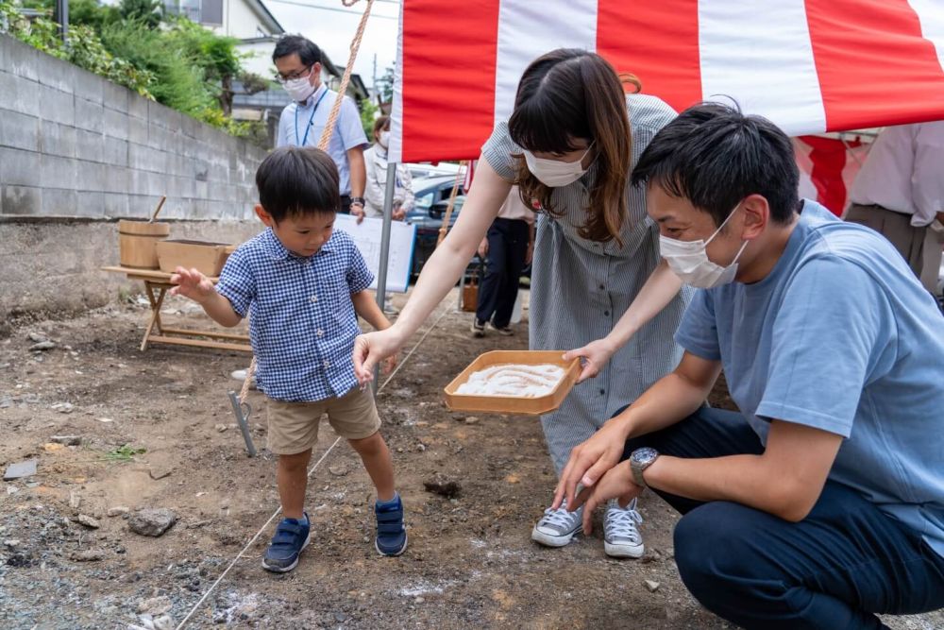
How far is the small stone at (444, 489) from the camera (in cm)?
265.0
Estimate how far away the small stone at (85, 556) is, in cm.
203.9
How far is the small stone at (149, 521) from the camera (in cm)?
220.9
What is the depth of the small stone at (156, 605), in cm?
182.4
